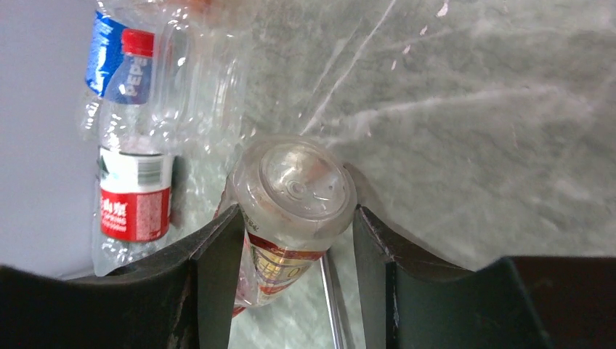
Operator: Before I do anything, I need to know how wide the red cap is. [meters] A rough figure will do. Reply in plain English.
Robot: A grasp on the red cap requires a jaw opening of about 0.03 m.
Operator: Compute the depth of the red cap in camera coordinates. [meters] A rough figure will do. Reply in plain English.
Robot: The depth of the red cap is 0.26 m.
